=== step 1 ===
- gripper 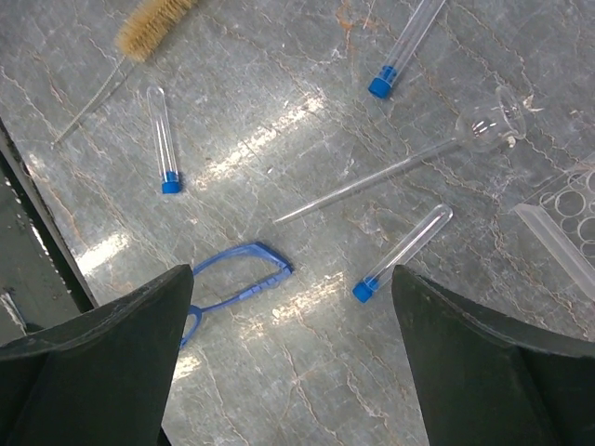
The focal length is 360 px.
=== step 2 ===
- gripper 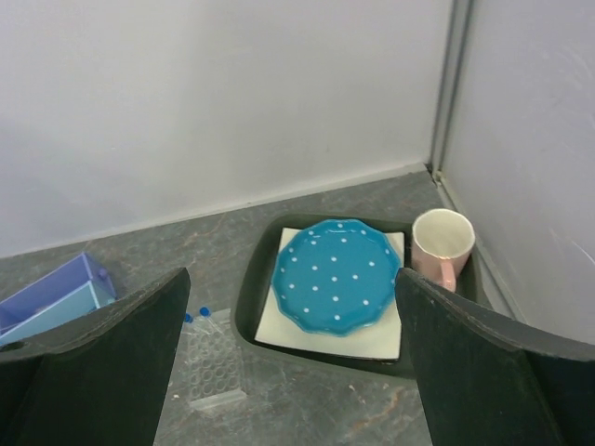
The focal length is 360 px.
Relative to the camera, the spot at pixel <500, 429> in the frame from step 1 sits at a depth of 7.4 centimetres.
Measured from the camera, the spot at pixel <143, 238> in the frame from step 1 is 30.4 centimetres away.
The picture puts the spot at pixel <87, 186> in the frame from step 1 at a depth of 31.2 centimetres.
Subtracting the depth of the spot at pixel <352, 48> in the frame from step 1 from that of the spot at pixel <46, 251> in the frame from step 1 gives 8.1 centimetres.
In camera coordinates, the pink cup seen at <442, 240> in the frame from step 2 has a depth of 51.5 centimetres.
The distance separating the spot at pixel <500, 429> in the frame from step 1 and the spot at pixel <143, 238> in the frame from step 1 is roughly 28.8 centimetres.
